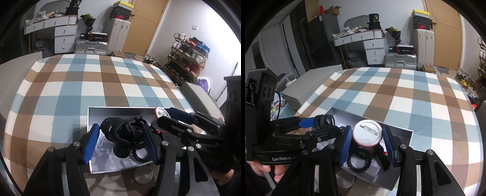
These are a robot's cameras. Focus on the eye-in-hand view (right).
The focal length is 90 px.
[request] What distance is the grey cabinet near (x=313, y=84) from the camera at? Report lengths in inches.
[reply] Around 15.5 inches
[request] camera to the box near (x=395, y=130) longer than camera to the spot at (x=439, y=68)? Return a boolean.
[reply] False
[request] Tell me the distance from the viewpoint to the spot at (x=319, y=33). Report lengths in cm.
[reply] Around 127.7 centimeters
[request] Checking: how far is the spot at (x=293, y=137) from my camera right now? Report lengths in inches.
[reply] Around 3.2 inches
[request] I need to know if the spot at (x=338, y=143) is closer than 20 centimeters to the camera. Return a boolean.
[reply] True
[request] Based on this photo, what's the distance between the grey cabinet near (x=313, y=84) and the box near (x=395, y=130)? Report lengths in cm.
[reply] Around 42.6 centimeters
